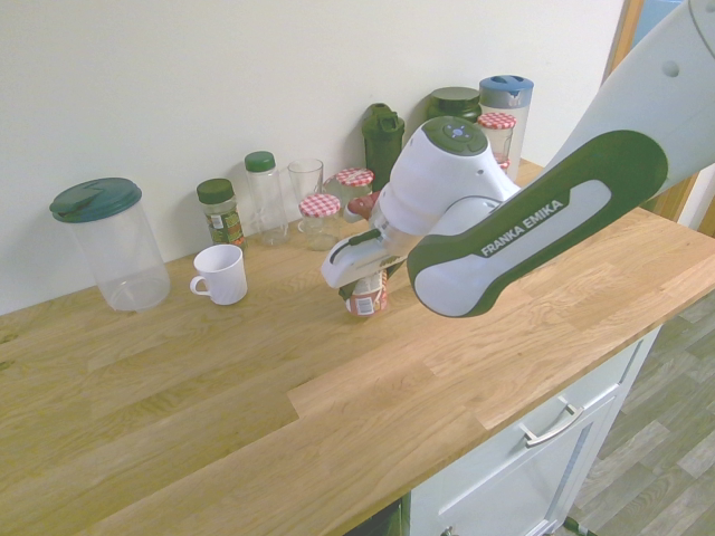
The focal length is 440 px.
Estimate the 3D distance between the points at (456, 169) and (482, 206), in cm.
4.9
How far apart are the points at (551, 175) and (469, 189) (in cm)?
14.4
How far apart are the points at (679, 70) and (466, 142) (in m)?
0.190
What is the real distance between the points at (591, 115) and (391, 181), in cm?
22.8
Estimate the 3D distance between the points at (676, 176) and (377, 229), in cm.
32.2
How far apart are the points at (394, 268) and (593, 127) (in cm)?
42.3
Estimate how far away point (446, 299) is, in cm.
43.4
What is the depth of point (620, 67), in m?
0.327
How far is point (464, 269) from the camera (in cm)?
41.0
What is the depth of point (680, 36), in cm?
28.5
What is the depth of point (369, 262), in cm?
60.2
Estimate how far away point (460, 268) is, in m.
0.411
